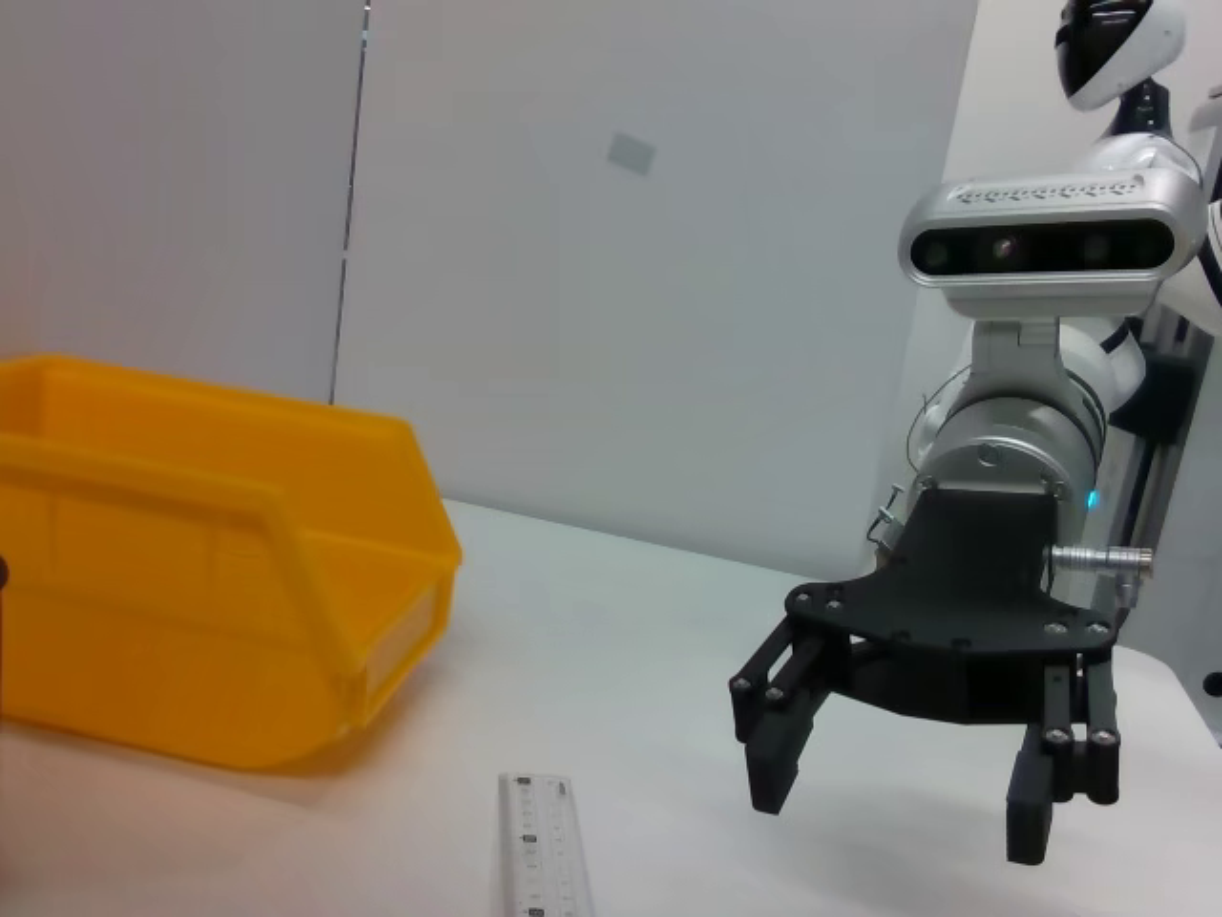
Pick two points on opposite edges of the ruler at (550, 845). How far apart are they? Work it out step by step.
Actual span ≈ 3.1 cm
Edge pixels: (499, 845), (581, 845)
Span in the image = 581 - 499 = 82 px
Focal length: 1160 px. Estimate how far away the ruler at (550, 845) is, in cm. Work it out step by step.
Depth = focal length × actual span / span in the image = 1160 × 3.1 / 82 = 43.9 cm
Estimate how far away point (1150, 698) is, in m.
0.681
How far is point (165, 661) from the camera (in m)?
0.442
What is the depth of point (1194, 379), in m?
1.843
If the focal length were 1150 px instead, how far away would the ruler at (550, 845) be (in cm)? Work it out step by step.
Depth = focal length × actual span / span in the image = 1150 × 3.1 / 82 = 43.5 cm
